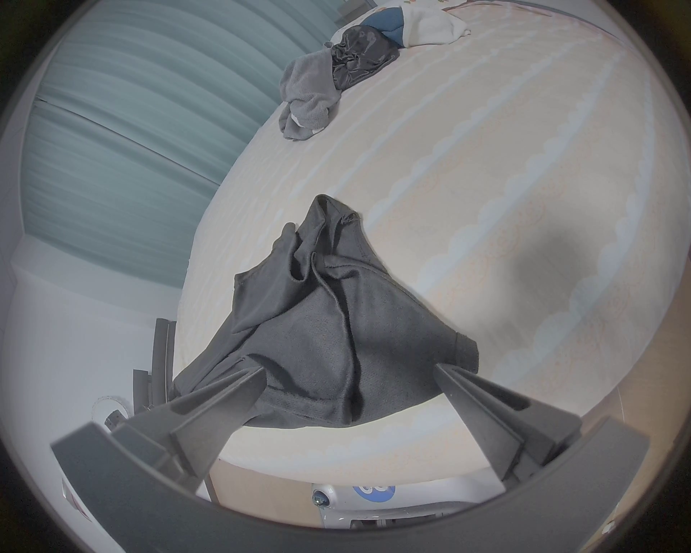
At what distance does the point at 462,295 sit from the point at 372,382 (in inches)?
3.12

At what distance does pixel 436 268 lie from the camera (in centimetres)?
11.8

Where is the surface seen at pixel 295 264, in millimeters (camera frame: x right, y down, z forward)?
(-47, -13, 174)

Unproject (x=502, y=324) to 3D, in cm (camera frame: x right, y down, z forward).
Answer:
(8.9, 2.6, 8.4)

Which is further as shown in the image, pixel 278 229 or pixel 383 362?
pixel 278 229

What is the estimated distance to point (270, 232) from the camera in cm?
27.7

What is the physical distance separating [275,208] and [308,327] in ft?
0.742

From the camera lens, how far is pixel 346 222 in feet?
0.562

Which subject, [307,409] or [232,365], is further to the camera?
[232,365]

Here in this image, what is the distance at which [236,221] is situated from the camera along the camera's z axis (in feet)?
1.417

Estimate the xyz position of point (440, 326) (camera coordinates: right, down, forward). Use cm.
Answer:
(5.7, 2.9, 10.3)

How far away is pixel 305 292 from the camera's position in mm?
166

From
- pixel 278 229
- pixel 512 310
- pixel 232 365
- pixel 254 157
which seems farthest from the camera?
pixel 254 157

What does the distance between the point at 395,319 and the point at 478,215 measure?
92 millimetres

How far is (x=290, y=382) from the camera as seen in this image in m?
0.148

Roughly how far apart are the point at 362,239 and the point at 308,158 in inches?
8.72

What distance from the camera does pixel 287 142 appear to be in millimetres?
388

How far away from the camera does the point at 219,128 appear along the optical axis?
95.6cm

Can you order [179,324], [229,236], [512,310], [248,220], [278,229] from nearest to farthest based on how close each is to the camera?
[512,310] → [278,229] → [248,220] → [229,236] → [179,324]

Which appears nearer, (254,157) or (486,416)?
(486,416)

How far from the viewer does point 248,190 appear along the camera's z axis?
1.475ft

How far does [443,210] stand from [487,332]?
0.089 meters

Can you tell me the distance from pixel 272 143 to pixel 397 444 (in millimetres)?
700
